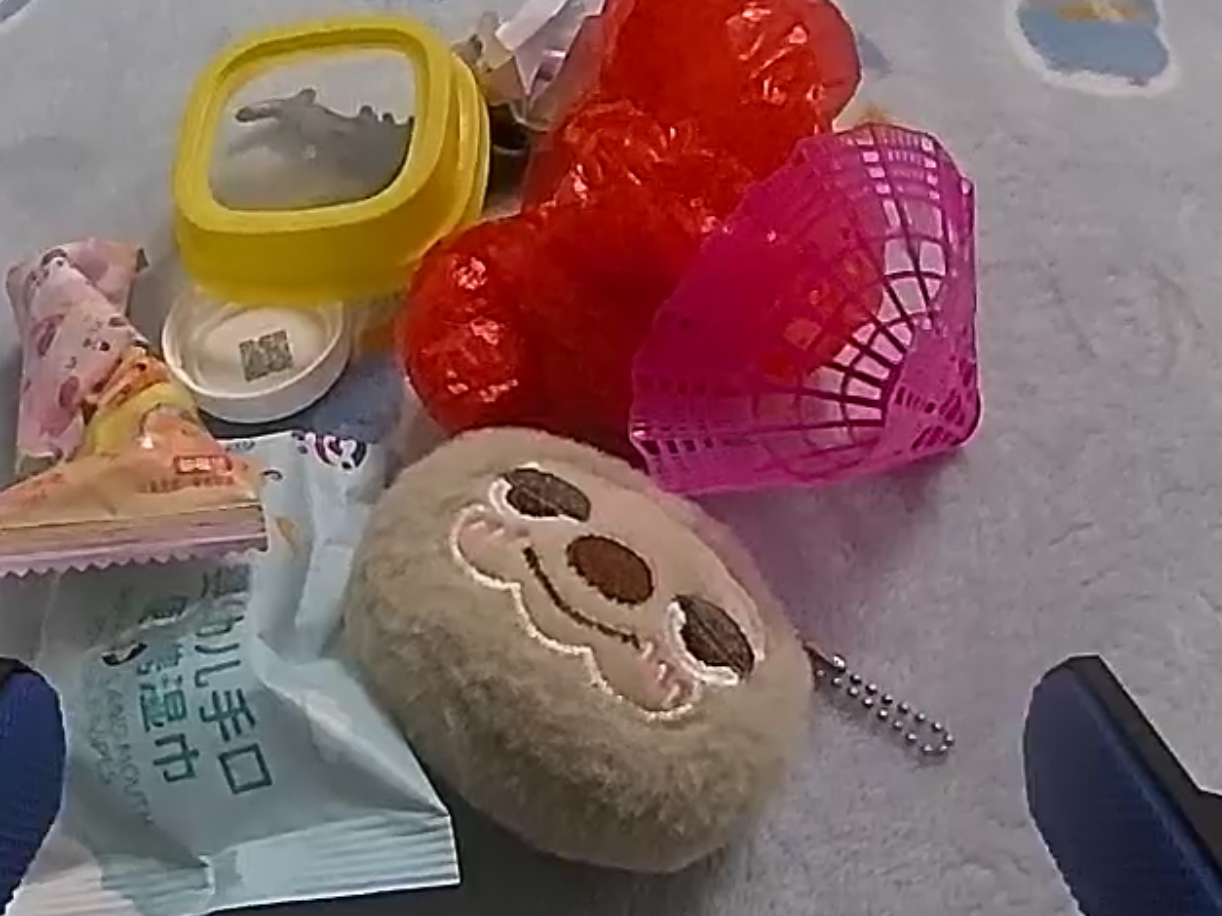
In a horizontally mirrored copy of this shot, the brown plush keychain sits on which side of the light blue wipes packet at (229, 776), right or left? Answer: left
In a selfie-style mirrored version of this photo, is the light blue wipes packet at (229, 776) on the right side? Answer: yes
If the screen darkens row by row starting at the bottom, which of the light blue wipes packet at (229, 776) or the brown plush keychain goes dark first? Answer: the light blue wipes packet
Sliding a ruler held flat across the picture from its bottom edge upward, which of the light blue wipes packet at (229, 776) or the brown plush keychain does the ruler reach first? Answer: the light blue wipes packet
